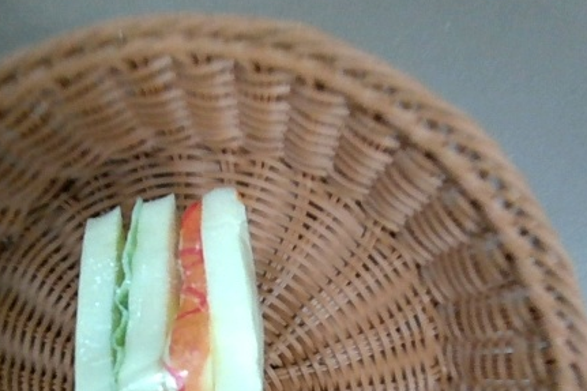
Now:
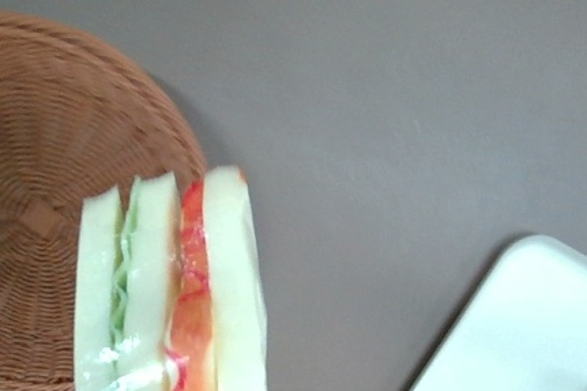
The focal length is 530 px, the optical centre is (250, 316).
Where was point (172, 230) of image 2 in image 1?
moved
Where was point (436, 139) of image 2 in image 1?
out of view
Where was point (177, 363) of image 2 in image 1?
moved
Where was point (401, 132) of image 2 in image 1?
out of view
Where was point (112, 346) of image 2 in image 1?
moved
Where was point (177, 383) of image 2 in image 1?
moved
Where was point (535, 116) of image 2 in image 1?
out of view
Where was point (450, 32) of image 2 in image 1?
out of view
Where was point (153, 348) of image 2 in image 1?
moved
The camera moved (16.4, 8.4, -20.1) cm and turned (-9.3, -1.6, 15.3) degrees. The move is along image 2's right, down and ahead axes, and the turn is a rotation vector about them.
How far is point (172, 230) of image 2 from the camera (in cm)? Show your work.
Match in image 1: it moved, so can't triangulate
Depth ≈ 14.4 cm
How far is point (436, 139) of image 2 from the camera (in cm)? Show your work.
Match in image 1: out of view, so can't triangulate
Depth ≈ 43.4 cm
